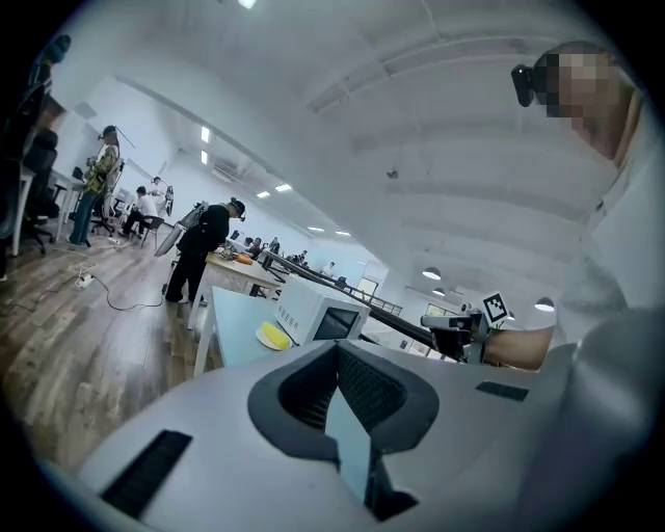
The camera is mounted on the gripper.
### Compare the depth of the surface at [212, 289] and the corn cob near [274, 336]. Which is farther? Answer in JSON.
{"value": "surface at [212, 289]"}

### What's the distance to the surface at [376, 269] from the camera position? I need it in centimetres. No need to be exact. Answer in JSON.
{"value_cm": 576}

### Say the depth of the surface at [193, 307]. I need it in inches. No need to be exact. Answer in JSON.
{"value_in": 46}

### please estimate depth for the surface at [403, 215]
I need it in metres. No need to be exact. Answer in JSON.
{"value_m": 4.33}

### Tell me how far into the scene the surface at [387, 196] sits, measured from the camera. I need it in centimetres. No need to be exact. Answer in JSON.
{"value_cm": 392}

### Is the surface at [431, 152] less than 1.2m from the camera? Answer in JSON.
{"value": false}

